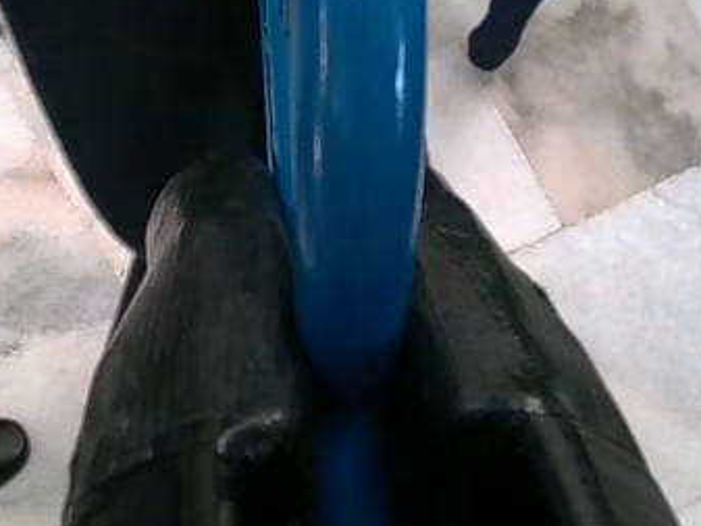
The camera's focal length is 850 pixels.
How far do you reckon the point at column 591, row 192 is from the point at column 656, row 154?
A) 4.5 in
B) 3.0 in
A
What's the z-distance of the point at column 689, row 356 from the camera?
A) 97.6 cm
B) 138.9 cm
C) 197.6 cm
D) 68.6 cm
A
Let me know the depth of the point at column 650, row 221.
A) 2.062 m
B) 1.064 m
B
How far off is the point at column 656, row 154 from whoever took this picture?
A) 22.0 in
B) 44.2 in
B
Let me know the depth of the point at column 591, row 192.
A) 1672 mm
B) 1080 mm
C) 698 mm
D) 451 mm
B
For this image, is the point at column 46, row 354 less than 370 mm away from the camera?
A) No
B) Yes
A
